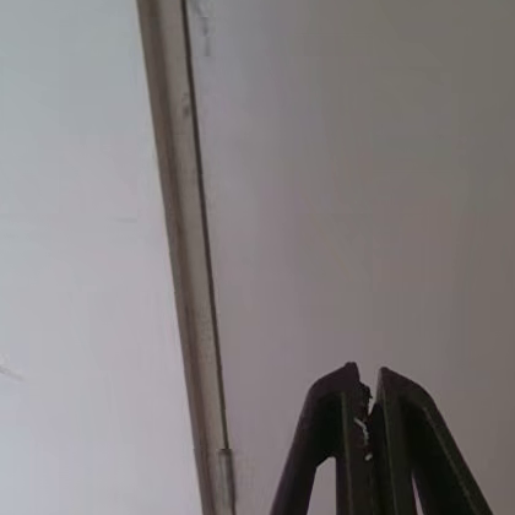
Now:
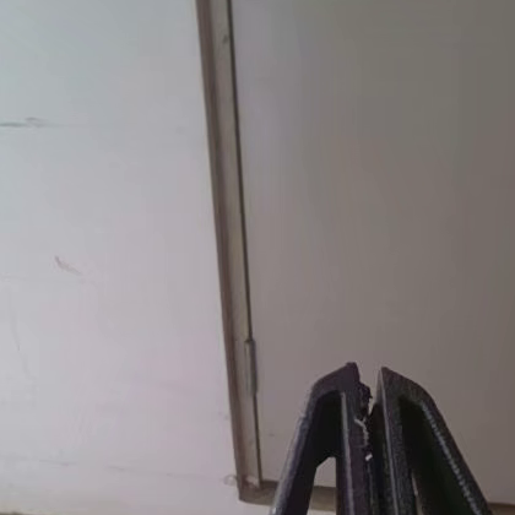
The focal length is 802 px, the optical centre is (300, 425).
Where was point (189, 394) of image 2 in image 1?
[156, 507]
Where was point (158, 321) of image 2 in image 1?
[117, 431]
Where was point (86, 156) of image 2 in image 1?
[21, 248]
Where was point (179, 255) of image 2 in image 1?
[138, 360]
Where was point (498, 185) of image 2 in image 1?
out of view
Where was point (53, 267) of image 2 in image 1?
out of view
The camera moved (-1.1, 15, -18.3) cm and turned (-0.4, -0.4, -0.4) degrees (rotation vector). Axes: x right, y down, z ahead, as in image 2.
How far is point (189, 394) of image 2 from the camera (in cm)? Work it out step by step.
In image 1: (156, 507)
Lens distortion: small
Corrected for the turn = (156, 507) rotated by (0.4, 0.4, 0.4) degrees = (161, 500)
Shift in y = 500 - 394 = 106 px
Pixels from centre = 500 - 425 = 75 px
Depth = (focal length * move down - pixels from centre * move ahead) / shift = (802 * 15 - 75 * (-18.3)) / 106 = (12030 - (-1372.5)) / 106 = 13402.5 / 106 = 126.4 cm
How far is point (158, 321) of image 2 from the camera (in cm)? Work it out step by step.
In image 1: (117, 431)
Lens distortion: small
Corrected for the turn = (117, 431) rotated by (0.4, 0.4, 0.4) degrees = (123, 424)
Shift in y = 424 - 321 = 103 px
Pixels from centre = 424 - 425 = -1 px
Depth = (focal length * move down - pixels from centre * move ahead) / shift = (802 * 15 - (-1) * (-18.3)) / 103 = (12030 - 18.3) / 103 = 12011.7 / 103 = 116.6 cm
